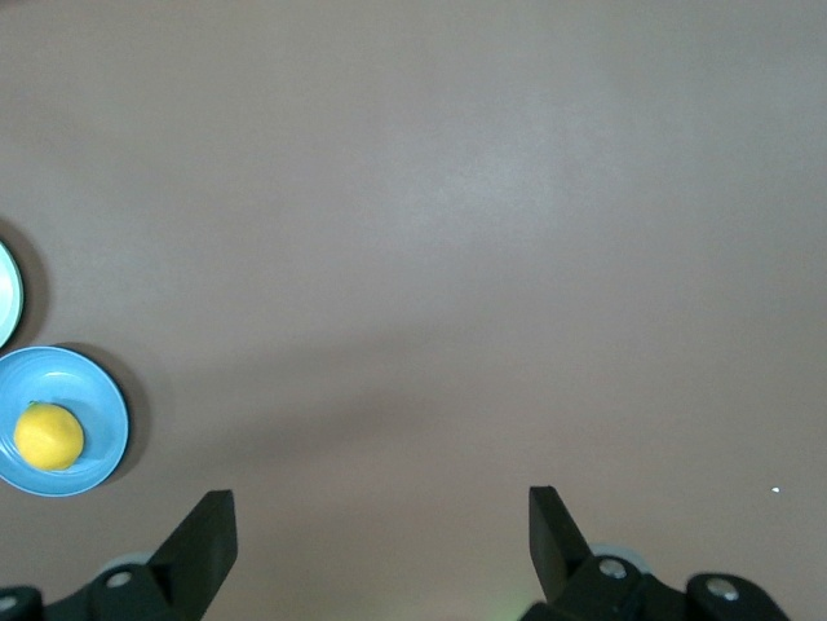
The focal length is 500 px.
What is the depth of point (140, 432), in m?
0.66
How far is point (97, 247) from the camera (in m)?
0.63
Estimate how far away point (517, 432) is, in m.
0.65
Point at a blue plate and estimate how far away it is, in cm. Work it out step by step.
Pixel: (58, 375)
Endpoints: (63, 348), (63, 496)
Size in pixels = 496 − 348 = 148 px
Physical size ≈ 19.6 cm
Depth = focal length × physical size / size in pixels = 500 × 19.6 / 148 = 66.2 cm
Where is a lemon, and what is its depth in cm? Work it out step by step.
Pixel: (47, 432)
Endpoints: (38, 468), (59, 407)
Size in pixels = √((59 − 38)² + (468 − 407)²) = 65 px
Physical size ≈ 7.5 cm
Depth = focal length × physical size / size in pixels = 500 × 7.5 / 65 = 57.7 cm
